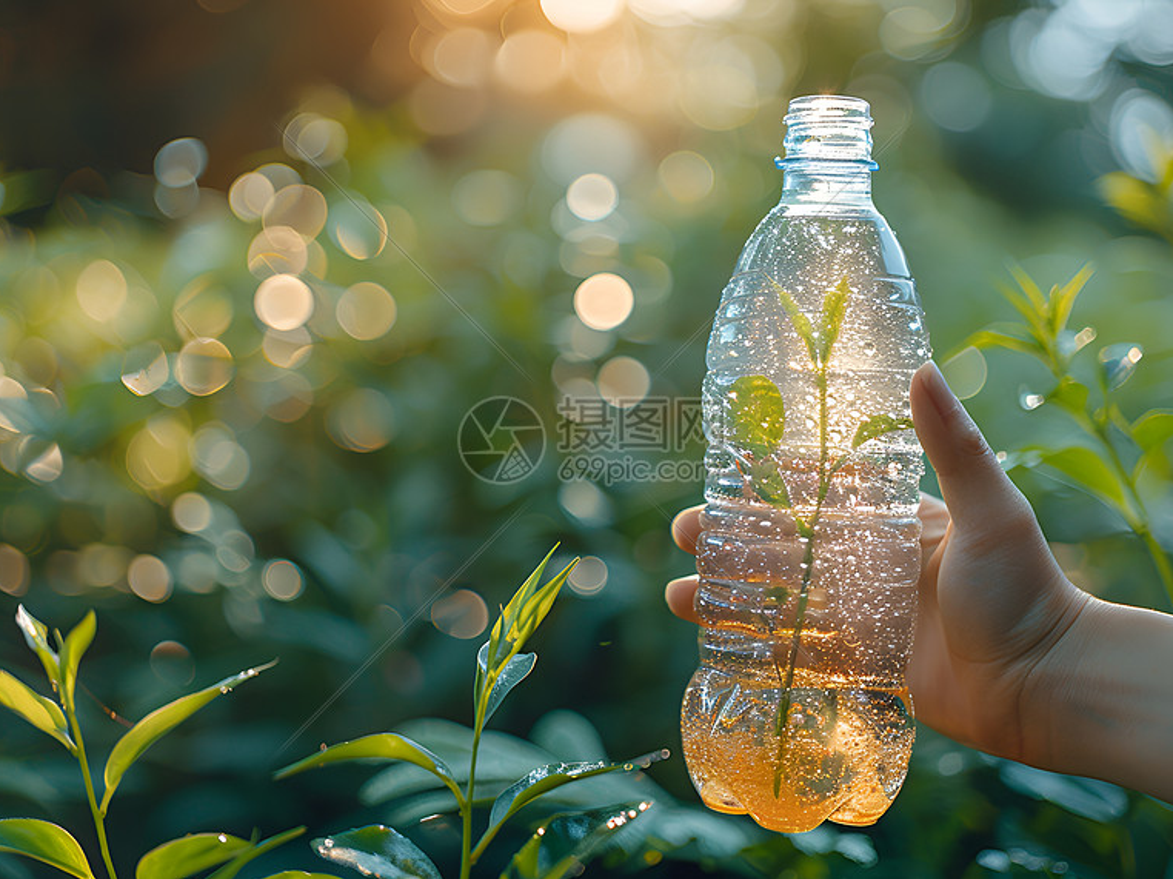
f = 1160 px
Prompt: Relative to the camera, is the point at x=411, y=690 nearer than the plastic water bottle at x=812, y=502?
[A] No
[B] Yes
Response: A

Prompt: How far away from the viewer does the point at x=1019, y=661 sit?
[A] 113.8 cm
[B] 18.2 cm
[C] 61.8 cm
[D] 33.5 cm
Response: D

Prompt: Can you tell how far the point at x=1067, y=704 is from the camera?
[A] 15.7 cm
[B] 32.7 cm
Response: B

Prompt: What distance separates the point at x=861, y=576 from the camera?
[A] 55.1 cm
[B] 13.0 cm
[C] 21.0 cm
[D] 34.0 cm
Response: D

